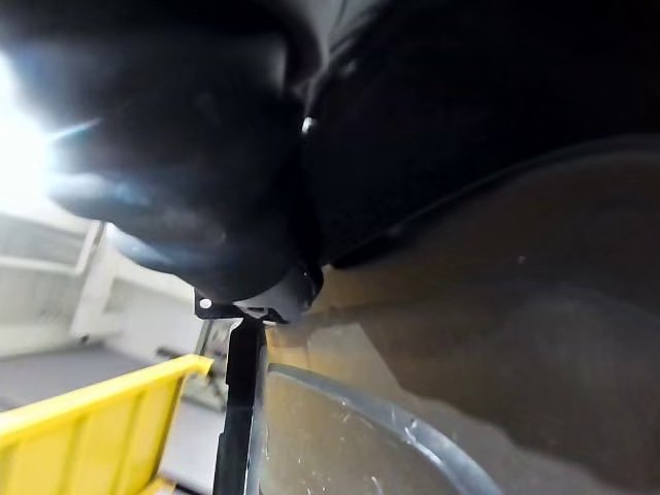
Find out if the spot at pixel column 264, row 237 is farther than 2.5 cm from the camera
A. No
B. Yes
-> B
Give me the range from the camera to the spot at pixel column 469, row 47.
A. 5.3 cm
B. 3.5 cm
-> A
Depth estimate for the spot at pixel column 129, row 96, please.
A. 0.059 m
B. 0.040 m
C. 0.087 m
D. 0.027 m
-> B
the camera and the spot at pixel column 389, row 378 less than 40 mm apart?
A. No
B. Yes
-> A
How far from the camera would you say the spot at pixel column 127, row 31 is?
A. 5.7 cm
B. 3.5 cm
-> B
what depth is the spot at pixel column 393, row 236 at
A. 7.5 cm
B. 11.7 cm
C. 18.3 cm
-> A
